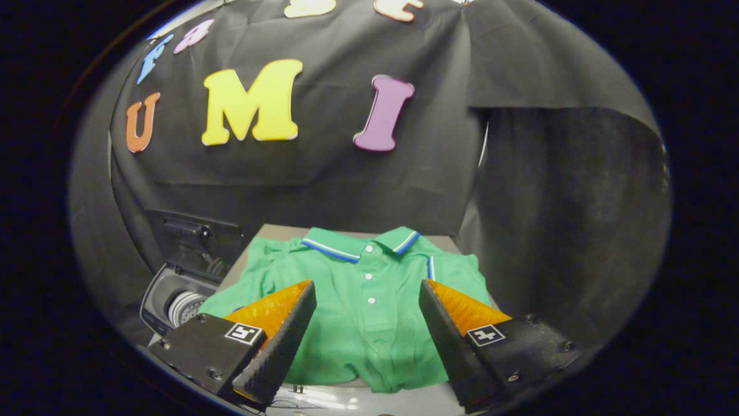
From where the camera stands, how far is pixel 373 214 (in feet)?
2.291

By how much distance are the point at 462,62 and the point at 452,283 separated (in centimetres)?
77.2

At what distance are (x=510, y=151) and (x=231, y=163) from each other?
89.1 centimetres

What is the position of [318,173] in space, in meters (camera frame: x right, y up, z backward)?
(-0.165, 0.127, -0.636)

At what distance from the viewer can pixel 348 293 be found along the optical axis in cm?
20.3

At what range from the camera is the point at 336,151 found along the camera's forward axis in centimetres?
60.6

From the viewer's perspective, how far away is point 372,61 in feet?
1.561

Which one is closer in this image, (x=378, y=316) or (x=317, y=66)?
(x=378, y=316)

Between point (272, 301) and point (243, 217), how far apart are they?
705 millimetres

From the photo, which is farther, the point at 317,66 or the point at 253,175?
the point at 253,175

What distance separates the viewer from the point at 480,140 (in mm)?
587

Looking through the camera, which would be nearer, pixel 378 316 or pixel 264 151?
pixel 378 316

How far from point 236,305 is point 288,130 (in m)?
0.566

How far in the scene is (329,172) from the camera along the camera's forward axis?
2.093 feet

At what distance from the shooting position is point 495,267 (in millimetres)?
533

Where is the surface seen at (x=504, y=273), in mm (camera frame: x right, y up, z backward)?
(413, -232, -494)

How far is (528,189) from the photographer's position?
1.373 feet

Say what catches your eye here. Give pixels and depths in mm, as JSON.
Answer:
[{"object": "green polo shirt", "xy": [367, 316], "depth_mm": 172}, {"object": "table", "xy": [265, 232], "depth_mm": 333}]
